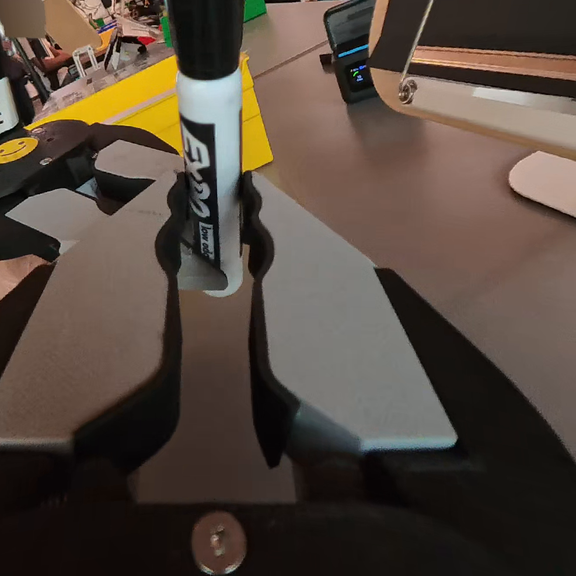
If you stretched a string from the yellow plastic bin seen at 141,108 straight to the marker seen at 211,120, how long would it be?
A) 0.643 meters B) 0.307 meters
B)
How far is the surface at 500,374 away from the surface at 286,351?
A) 0.019 meters B) 0.033 meters
B)
Roughly how far is the surface at 120,196 from the surface at 2,200 in the actual scene?
A) 0.052 meters B) 0.083 meters
A)
